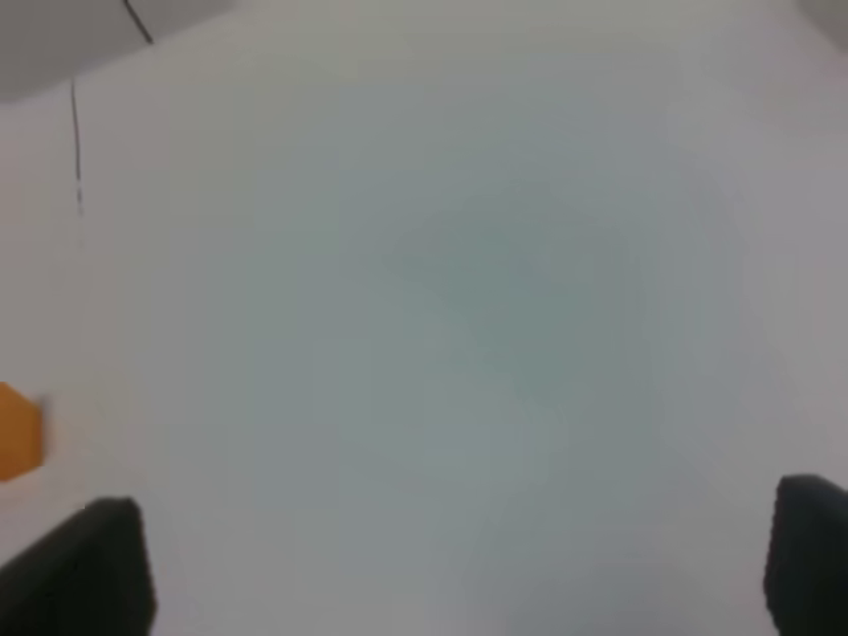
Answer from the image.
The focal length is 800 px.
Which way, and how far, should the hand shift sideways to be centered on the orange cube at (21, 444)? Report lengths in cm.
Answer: left: 17.7 centimetres
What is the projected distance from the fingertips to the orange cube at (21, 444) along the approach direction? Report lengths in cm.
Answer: around 22.2 centimetres
